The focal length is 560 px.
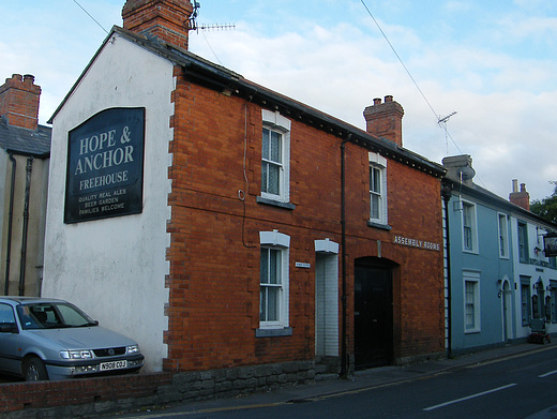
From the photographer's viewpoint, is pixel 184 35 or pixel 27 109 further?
pixel 27 109

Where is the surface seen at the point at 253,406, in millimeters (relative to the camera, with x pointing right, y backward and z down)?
(-466, -10398, 3648)

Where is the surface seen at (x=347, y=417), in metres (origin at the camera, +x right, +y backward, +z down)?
(1.13, -9.17, 3.39)

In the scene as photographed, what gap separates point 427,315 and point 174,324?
10901 mm

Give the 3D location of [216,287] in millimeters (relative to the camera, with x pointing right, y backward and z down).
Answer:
(-1272, -11628, 1615)

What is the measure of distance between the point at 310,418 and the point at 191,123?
242 inches

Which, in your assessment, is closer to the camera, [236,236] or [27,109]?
[236,236]

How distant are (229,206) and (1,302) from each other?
486 cm

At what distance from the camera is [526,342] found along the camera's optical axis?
85.9 ft

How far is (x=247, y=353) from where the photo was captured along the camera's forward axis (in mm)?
12099

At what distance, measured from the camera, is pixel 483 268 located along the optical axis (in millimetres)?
23287

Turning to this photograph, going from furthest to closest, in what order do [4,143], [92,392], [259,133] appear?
1. [4,143]
2. [259,133]
3. [92,392]

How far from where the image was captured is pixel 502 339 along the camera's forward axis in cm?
2427

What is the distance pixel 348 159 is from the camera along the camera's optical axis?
16050 mm

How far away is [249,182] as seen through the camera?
501 inches

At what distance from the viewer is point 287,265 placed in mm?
13440

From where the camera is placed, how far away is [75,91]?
14.4m

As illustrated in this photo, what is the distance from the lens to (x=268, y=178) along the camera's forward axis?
44.4 feet

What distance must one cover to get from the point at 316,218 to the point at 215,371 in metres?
4.97

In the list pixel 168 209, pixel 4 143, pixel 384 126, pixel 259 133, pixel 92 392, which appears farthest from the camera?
pixel 384 126

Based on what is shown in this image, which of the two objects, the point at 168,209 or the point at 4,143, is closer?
the point at 168,209

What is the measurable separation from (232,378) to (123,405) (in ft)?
8.82

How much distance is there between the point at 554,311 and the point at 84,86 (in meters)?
28.1
